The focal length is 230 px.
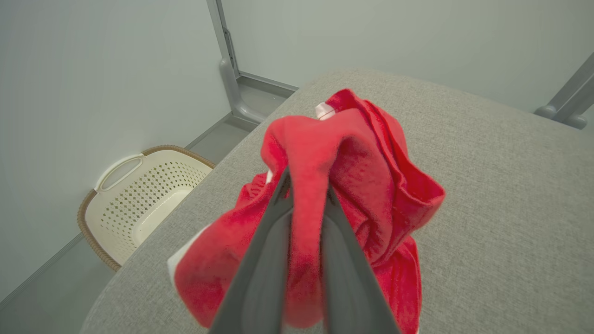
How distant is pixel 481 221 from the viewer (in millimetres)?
187

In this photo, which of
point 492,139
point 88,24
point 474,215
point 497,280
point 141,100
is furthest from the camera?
point 141,100

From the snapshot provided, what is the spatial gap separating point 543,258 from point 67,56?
0.697m

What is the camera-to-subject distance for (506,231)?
181 millimetres

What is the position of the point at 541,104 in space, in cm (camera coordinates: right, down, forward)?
(57.3, -12.8, 50.3)

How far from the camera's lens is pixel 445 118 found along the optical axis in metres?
0.282

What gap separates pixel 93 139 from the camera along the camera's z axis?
472 millimetres

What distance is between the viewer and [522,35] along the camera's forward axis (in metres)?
0.442

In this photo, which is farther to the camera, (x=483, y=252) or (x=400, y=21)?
(x=400, y=21)

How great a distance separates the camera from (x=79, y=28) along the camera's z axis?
384mm

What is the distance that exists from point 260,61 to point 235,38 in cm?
12.2

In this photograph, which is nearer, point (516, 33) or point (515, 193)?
point (515, 193)

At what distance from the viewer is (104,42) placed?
42.6cm

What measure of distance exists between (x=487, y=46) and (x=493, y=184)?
45.7cm

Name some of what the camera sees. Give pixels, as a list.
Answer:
- bunched red garment (361,152)

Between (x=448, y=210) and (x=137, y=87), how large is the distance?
63.1cm

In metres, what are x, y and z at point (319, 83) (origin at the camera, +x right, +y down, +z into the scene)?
(0.037, -0.124, 0.373)

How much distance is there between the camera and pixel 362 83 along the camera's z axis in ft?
1.173
